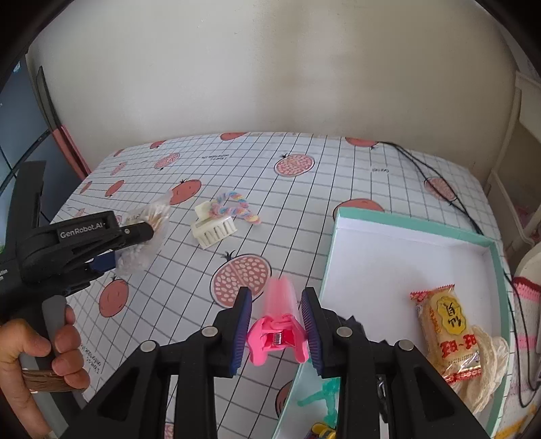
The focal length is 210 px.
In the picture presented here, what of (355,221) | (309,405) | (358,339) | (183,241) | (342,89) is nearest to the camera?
(358,339)

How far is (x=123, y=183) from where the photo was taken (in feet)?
1.415

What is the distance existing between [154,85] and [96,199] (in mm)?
396

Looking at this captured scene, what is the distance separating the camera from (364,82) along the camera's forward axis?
0.306 metres

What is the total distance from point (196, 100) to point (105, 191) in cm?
36.6

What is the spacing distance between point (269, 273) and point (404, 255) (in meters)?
0.154

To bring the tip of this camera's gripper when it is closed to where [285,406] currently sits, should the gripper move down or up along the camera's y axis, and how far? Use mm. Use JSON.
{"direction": "down", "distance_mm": 85}

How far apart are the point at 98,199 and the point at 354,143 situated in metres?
0.657

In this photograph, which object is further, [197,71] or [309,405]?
[197,71]

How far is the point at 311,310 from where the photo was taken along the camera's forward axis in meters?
0.092

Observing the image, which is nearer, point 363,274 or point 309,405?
point 309,405

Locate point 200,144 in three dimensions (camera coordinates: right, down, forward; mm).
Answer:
(-182, -235, 457)

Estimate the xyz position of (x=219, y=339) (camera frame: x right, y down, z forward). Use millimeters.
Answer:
(-21, 40, 73)

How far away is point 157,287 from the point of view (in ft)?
0.760

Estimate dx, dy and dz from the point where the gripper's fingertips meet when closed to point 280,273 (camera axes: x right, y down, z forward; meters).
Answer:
(0.007, 0.001, 0.091)

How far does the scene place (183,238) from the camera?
0.897 ft

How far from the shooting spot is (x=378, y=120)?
0.359 m

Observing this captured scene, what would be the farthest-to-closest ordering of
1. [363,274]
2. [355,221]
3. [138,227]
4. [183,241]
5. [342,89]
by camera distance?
[342,89], [183,241], [355,221], [363,274], [138,227]

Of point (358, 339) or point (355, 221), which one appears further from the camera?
point (355, 221)

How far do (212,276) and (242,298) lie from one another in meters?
0.141

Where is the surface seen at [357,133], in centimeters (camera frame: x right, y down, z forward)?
(19.2, -24.0, 40.7)

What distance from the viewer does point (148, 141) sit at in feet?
2.141

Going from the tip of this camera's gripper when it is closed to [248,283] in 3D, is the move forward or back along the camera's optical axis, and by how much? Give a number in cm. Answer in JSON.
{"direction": "forward", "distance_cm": 9.0}

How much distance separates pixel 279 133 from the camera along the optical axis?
1.365 feet

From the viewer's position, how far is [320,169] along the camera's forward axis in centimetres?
31.8

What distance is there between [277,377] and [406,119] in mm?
502

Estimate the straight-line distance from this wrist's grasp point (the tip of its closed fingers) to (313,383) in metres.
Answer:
0.097
